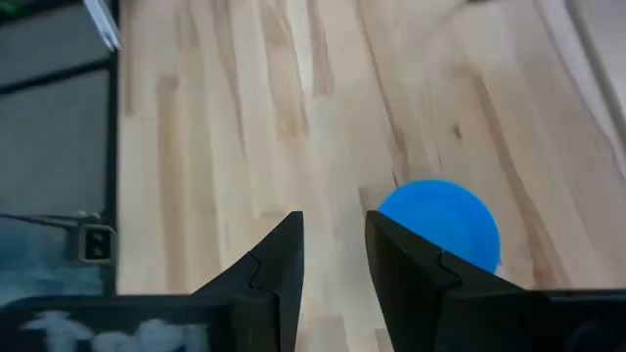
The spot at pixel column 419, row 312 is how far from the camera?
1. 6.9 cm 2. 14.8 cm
1
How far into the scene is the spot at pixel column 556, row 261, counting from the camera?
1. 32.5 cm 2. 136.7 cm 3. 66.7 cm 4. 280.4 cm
1
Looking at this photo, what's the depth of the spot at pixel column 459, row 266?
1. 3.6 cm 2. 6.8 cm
2
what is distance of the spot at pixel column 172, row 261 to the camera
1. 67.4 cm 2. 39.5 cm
2
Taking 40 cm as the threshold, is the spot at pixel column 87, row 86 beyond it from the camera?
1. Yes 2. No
1
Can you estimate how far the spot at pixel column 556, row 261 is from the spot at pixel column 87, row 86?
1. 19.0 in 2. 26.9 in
2
